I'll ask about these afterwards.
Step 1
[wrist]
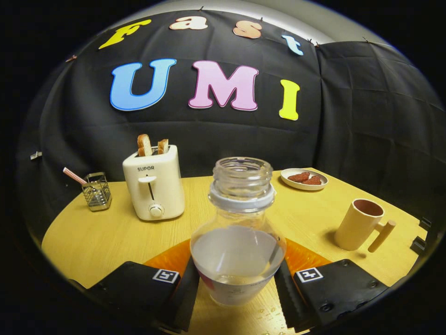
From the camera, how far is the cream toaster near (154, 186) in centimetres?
About 29.0 centimetres.
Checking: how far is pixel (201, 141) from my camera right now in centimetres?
About 67.1 centimetres.
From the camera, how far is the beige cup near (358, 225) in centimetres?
About 16.2 centimetres.
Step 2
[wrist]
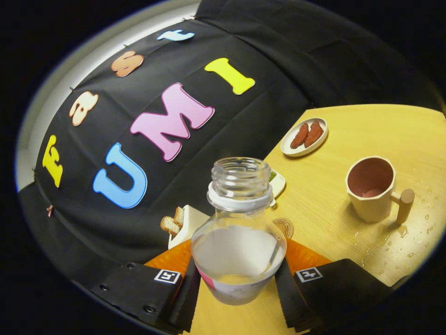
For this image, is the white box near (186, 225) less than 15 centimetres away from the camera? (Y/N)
N.
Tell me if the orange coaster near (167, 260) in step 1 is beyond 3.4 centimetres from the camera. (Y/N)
Y.
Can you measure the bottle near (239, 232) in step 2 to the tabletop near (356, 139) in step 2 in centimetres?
About 45.0 centimetres.
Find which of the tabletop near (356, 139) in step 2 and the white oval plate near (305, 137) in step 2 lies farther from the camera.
The white oval plate.
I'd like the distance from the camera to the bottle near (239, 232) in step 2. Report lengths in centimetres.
About 7.6 centimetres.
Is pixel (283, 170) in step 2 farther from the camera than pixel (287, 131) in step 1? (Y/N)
N.
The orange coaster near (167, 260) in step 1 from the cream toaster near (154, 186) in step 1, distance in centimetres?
About 23.1 centimetres.
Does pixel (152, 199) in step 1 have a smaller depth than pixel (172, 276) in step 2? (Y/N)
N.
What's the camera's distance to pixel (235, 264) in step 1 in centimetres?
About 7.2 centimetres.
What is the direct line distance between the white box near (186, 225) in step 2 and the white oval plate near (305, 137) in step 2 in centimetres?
About 52.0 centimetres.
